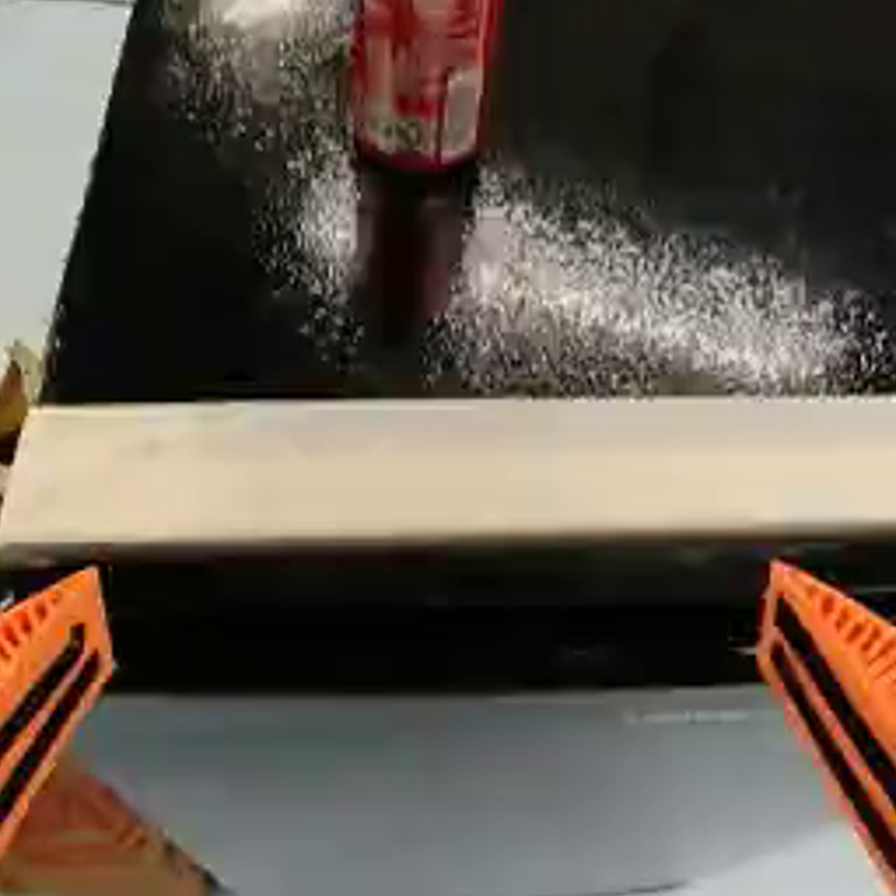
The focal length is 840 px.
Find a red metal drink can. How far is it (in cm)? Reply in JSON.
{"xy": [425, 12], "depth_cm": 31.0}
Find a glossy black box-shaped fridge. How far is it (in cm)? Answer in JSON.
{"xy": [778, 166], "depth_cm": 38.4}
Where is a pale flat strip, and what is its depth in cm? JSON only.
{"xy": [638, 467], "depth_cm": 27.8}
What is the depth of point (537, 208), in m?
0.356
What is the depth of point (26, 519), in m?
0.254
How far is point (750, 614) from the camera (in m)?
0.275
